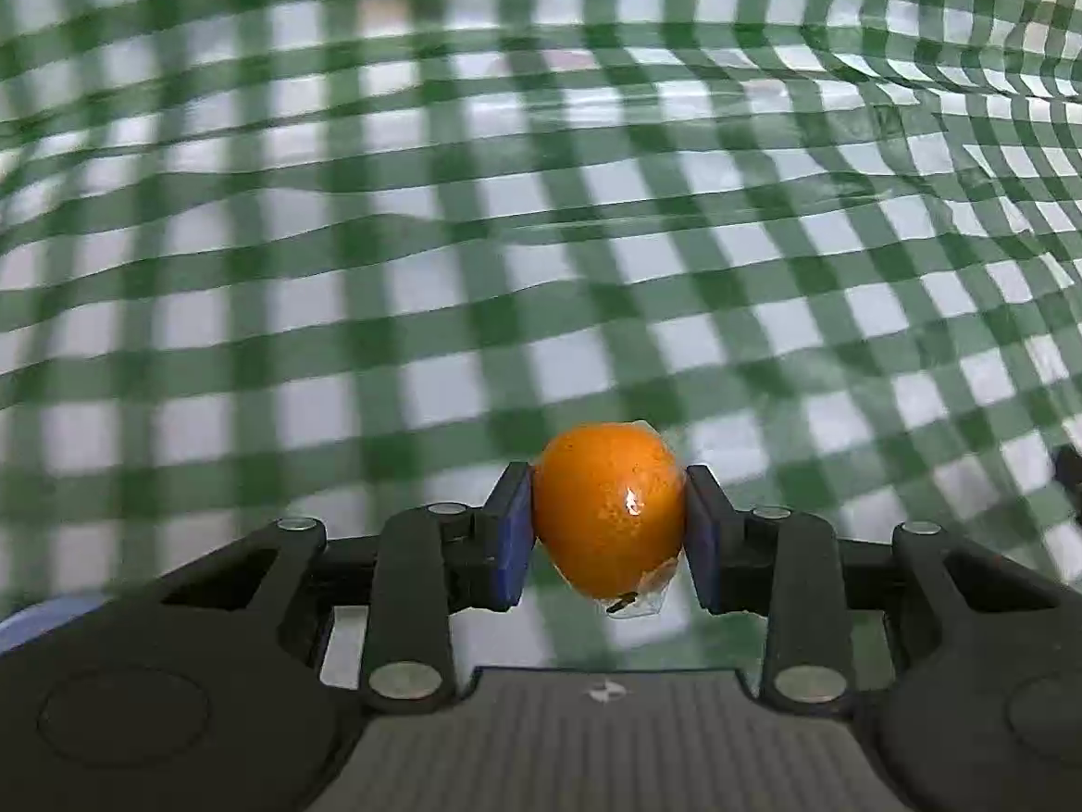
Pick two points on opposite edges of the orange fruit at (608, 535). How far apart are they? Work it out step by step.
Physical size ≈ 3.6 cm
Edges: (608, 424), (608, 600)
Size in the image = 600 − 424 = 176 px
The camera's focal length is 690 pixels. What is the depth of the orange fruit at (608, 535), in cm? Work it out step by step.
Distance = focal length × physical size ÷ size in the image = 690 × 3.6 ÷ 176 = 14.1 cm
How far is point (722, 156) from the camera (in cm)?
42.4
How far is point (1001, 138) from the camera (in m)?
0.50
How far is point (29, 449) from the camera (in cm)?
23.0
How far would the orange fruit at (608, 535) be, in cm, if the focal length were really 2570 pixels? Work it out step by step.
Distance = focal length × physical size ÷ size in the image = 2570 × 3.6 ÷ 176 = 52.6 cm
